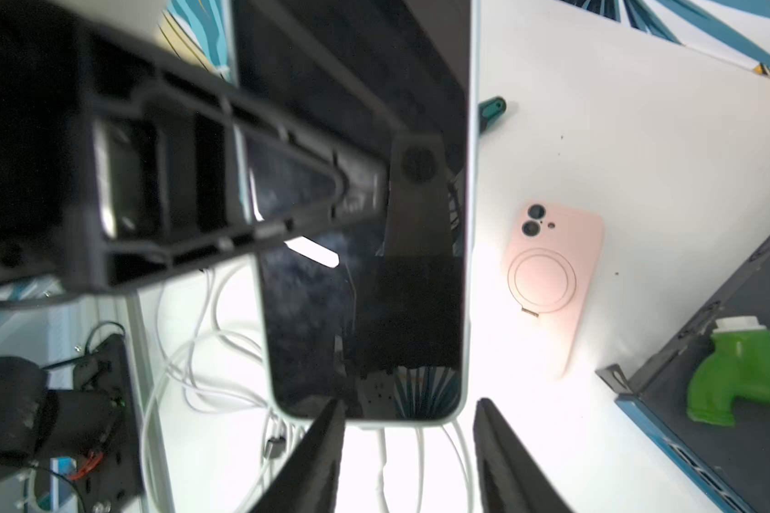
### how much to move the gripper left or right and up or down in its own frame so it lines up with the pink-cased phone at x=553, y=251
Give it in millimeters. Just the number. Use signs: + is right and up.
135, -51

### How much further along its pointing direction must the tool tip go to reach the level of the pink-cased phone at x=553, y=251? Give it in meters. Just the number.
0.193

